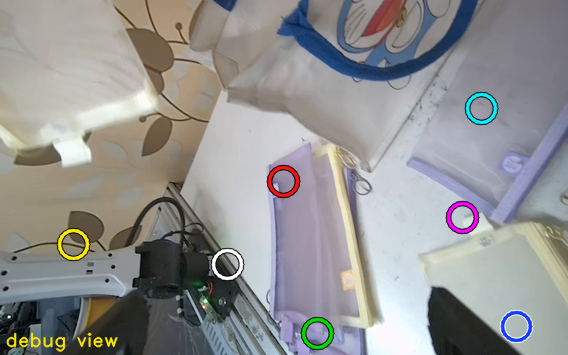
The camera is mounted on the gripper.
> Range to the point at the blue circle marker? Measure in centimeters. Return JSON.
{"answer_cm": 26}
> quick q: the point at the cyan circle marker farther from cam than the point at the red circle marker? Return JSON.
{"answer": false}
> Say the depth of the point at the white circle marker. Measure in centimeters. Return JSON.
{"answer_cm": 57}
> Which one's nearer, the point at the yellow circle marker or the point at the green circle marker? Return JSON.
{"answer": "point at the green circle marker"}
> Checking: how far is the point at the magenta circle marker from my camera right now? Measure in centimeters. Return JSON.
{"answer_cm": 30}
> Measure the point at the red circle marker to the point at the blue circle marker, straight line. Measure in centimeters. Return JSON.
{"answer_cm": 34}
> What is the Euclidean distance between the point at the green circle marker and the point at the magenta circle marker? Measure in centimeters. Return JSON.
{"answer_cm": 23}
